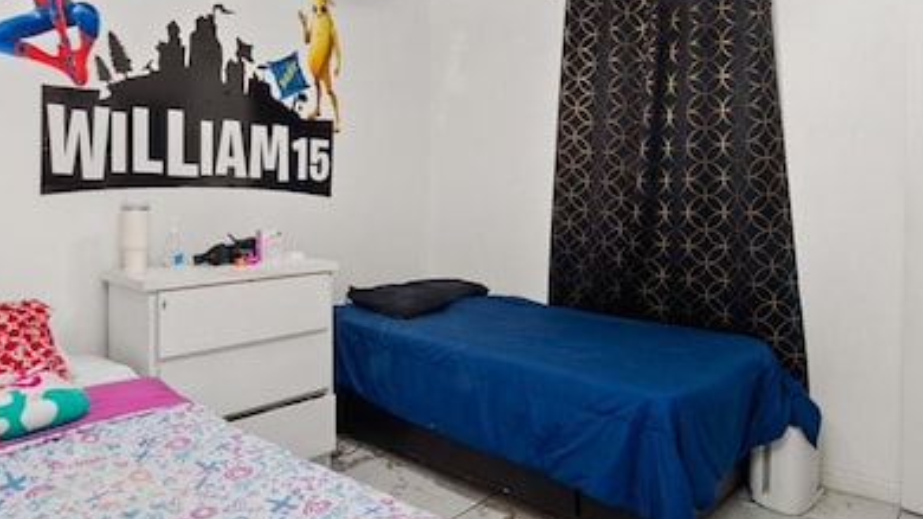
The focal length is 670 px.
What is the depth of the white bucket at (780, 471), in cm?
251.2
